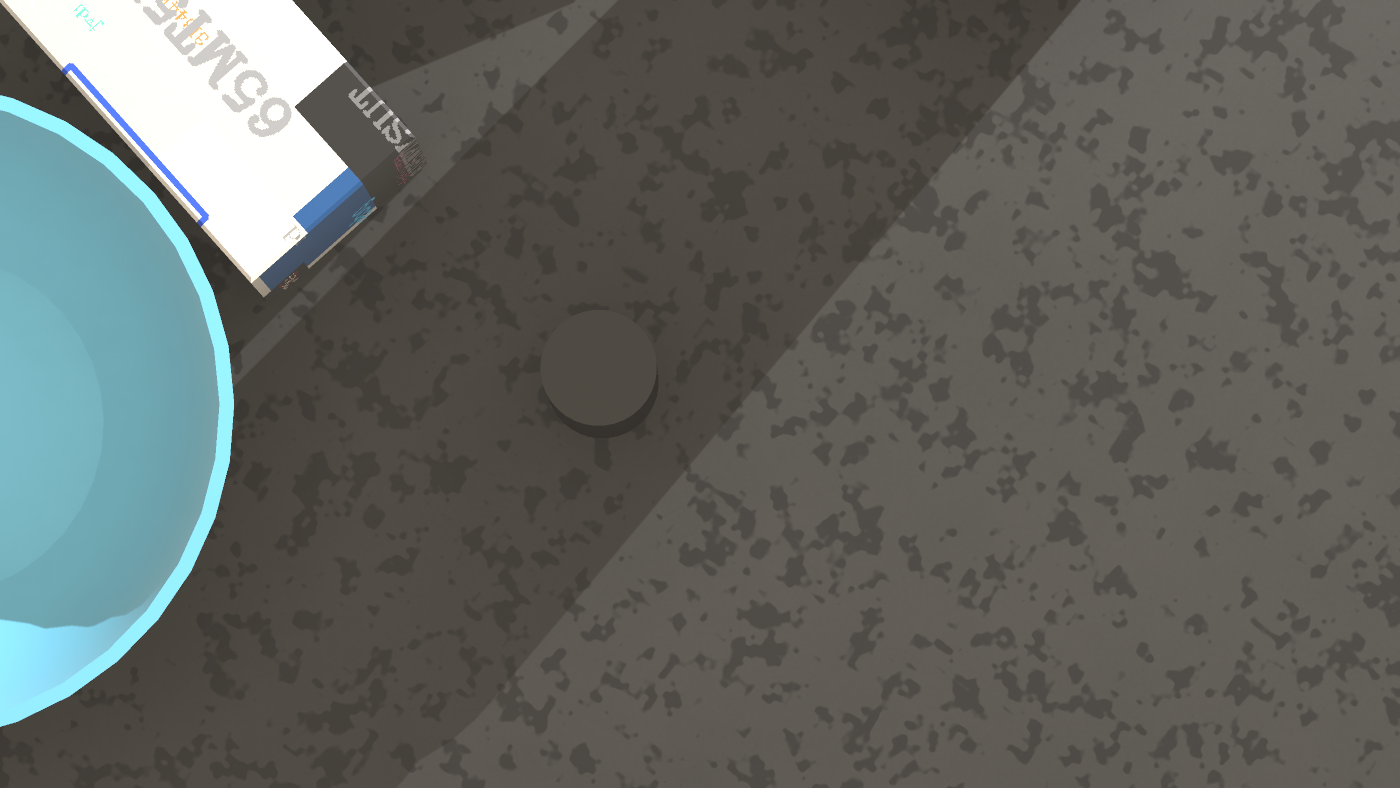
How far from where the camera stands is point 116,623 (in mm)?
903

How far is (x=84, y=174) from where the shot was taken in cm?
91.2

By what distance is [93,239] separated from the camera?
0.924 m

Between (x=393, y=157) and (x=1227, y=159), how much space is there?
0.180 metres

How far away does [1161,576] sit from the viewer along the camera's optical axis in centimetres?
93.5

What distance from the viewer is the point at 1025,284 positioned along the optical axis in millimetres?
941

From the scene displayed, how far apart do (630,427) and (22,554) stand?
131 mm

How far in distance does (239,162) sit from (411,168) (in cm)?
4.4

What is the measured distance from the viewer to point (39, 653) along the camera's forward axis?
91.2 centimetres

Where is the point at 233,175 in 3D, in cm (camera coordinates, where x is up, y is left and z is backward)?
(4.5, 9.6, -90.4)

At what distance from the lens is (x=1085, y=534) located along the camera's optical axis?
36.85 inches

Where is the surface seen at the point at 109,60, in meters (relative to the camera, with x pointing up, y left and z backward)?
(0.069, 0.122, -0.907)

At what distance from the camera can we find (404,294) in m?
0.941

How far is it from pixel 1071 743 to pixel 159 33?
24.2 centimetres

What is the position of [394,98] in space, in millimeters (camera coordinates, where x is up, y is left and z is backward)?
(63, 66, -945)

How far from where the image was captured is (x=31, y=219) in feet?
3.047

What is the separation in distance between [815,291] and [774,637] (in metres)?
0.074

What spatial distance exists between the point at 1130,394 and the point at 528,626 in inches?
5.41
